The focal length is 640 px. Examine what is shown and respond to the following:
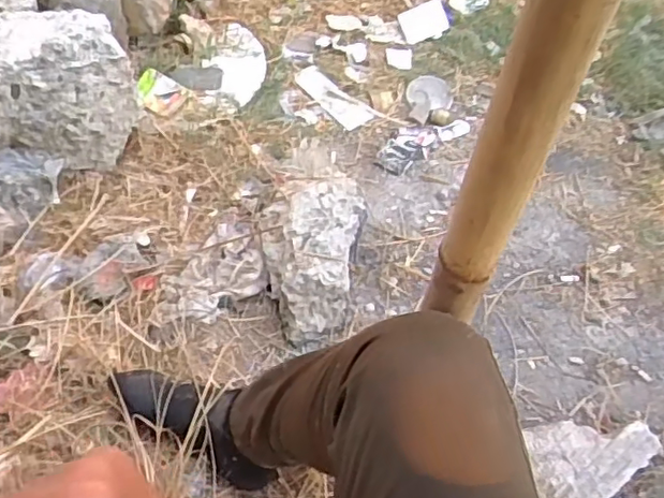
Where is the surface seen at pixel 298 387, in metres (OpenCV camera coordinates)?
(-0.031, 0.130, 0.600)

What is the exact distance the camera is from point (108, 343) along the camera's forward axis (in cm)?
90.0

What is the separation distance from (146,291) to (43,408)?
0.750 feet

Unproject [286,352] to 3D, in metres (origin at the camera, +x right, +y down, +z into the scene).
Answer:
(-0.067, 0.154, 0.953)

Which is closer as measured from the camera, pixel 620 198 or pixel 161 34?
pixel 620 198

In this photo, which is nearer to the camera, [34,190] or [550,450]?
[550,450]

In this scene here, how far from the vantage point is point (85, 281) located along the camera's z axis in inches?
37.61

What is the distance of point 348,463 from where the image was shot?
0.452 m

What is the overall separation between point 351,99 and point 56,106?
55.3cm

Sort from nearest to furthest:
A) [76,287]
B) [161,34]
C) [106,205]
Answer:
[76,287]
[106,205]
[161,34]

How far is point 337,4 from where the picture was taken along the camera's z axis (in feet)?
4.752

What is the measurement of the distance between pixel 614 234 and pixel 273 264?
1.892 feet

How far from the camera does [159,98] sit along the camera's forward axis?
1.230m

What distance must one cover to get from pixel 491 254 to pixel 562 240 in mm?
705

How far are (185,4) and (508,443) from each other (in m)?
1.188

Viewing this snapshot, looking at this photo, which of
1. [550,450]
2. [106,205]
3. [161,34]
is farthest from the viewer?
[161,34]

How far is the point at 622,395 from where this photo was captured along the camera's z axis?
36.25 inches

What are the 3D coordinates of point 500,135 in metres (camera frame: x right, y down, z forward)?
(0.098, -0.066, 0.378)

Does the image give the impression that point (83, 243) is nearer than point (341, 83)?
Yes

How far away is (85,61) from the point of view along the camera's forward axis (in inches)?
38.90

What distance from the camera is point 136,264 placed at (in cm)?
101.0

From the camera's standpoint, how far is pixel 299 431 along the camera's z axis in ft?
1.998

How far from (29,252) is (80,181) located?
17.0cm
